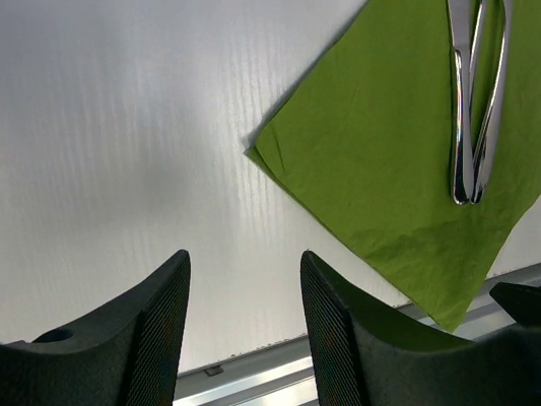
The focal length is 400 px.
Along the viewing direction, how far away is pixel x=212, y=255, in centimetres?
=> 21 centimetres or so.
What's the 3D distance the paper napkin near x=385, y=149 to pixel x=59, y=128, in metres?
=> roughly 0.17 metres
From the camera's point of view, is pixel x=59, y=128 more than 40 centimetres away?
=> No
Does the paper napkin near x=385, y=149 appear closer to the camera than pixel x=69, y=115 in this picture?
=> No
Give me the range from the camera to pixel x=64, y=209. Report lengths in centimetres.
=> Somewhere near 17 centimetres.
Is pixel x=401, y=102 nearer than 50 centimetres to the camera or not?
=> Yes
